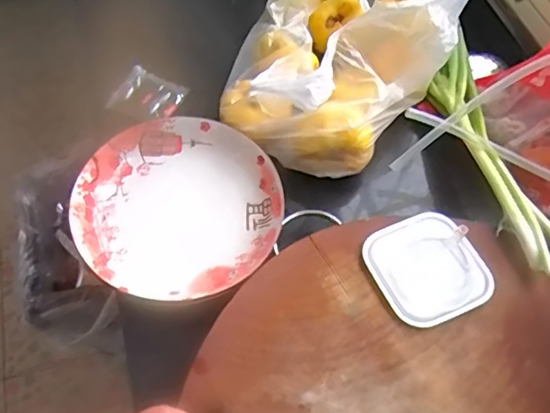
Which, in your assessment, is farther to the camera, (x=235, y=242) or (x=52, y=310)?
(x=52, y=310)

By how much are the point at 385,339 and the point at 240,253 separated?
0.504 feet

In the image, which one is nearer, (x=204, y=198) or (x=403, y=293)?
(x=403, y=293)

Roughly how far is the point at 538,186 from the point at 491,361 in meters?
0.194

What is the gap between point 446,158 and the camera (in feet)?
2.138

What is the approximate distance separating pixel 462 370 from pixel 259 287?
6.83 inches

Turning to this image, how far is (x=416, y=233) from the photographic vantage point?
0.491m

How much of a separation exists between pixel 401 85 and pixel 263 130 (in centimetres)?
15.4

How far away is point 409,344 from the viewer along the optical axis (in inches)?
17.74

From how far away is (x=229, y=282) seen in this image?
19.06 inches

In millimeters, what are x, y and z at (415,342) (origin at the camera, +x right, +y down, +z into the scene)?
(113, 110, 452)

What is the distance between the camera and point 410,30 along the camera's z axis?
20.68 inches

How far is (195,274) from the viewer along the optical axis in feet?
1.666

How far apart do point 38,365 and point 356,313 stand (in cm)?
121.4

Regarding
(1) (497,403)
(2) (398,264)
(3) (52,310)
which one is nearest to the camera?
(1) (497,403)

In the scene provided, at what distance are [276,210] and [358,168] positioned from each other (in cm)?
10.3

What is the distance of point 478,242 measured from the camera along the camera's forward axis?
1.645ft

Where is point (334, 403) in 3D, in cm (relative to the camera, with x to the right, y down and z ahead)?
(4.5, 15.2, 42.3)

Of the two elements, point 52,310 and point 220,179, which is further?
point 52,310

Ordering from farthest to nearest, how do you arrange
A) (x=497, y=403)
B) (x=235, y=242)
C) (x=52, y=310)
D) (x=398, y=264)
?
(x=52, y=310), (x=235, y=242), (x=398, y=264), (x=497, y=403)

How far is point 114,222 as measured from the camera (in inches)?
21.01

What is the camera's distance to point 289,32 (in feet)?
1.950

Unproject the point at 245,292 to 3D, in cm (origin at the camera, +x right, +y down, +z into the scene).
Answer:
(-2.6, 7.4, 46.6)
